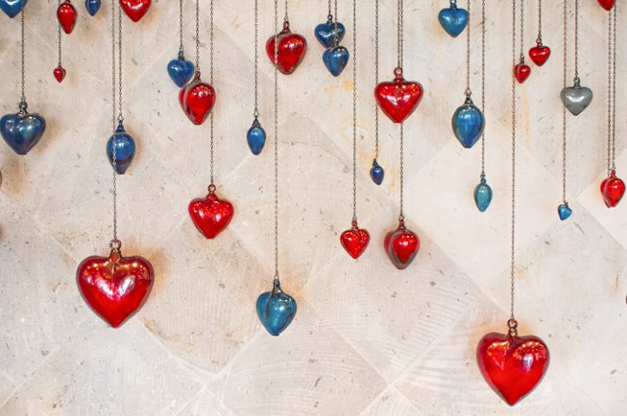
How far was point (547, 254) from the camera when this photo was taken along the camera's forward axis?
6.39ft

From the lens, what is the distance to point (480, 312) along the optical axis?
6.32 feet

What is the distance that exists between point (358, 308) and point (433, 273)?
207 mm

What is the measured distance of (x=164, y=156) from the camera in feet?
6.07

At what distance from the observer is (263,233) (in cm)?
187

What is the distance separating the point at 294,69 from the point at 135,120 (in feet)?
1.34

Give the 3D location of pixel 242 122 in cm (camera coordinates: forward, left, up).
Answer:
(187, 18, 21)

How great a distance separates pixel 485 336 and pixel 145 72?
1.06 metres

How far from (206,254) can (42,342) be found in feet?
1.49

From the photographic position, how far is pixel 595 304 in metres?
1.96

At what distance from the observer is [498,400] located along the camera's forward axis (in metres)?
1.92

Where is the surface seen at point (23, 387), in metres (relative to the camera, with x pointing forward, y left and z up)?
(1.79, 0.70, -0.44)

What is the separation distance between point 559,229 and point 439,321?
382mm

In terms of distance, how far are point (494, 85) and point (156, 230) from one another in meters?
0.92

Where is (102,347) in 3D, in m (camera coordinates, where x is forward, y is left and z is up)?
(1.82, 0.52, -0.34)

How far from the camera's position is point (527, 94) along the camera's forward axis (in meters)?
1.96

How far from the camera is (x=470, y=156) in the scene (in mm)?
1937

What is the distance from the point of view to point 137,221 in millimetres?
1840
